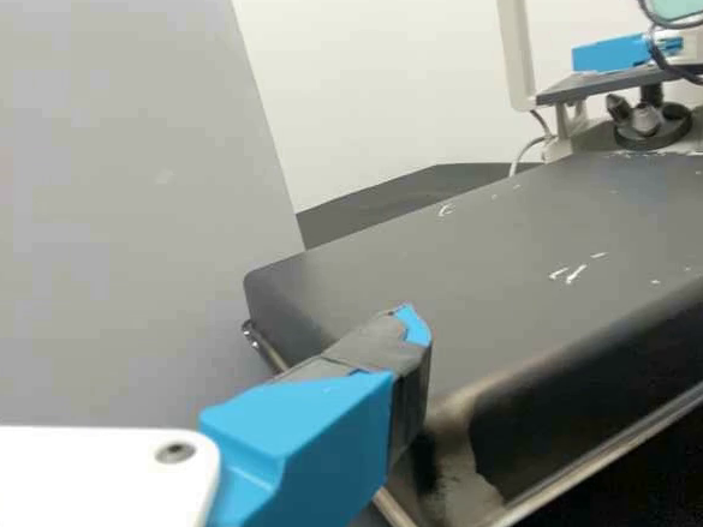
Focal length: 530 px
As far as I can tell, the spot at pixel (445, 477) is 19 centimeters from the camera.
In this image, the depth of the spot at pixel (552, 232) is roughly 34 centimeters.
In the depth comparison of the spot at pixel (139, 183) and the spot at pixel (507, 496), the closer one is the spot at pixel (507, 496).
